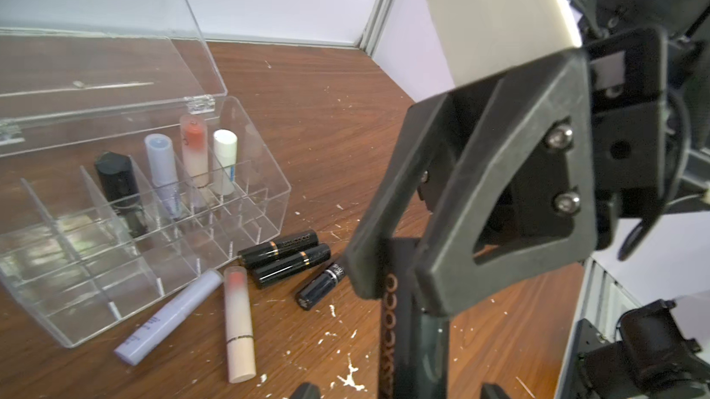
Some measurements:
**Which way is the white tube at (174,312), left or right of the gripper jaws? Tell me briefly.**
Relative to my fingers, the white tube at (174,312) is on my left.

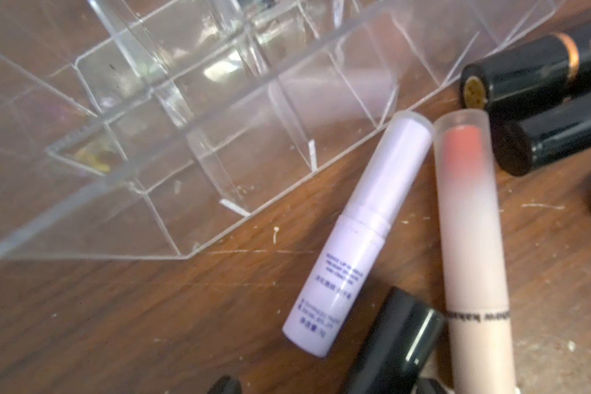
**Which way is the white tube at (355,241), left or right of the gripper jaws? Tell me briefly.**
Relative to my fingers, the white tube at (355,241) is on my right.

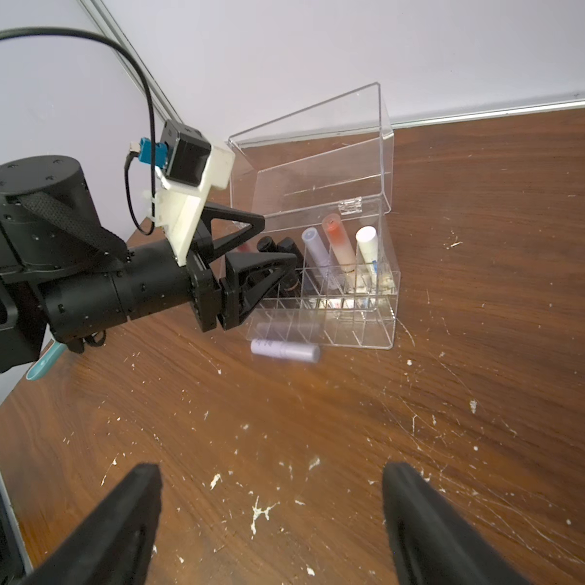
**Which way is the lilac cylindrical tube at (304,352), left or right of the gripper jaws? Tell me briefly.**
Relative to my fingers, the lilac cylindrical tube at (304,352) is on my right.

